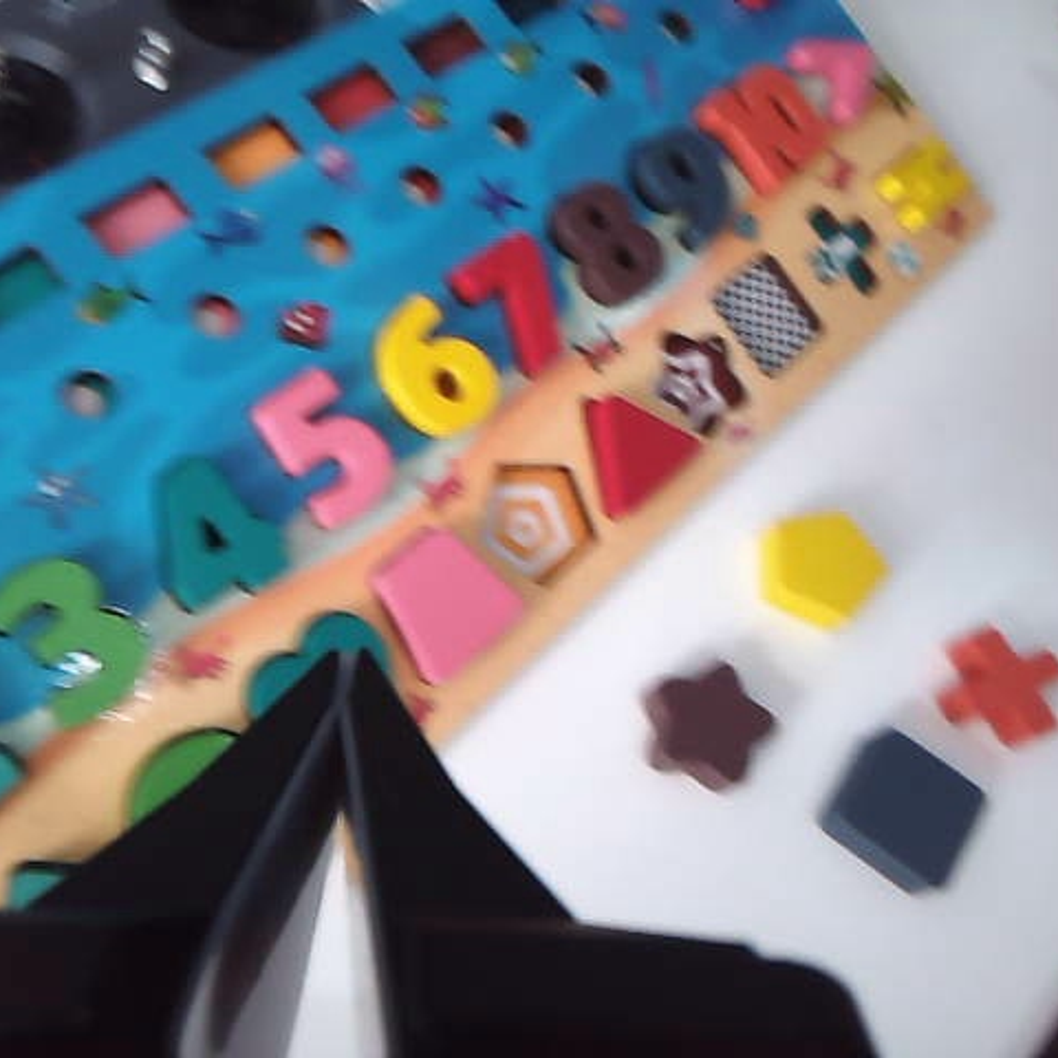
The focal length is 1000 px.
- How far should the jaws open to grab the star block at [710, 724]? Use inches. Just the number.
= 1.2
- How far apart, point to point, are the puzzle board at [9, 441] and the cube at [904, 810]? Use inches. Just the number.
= 9.5
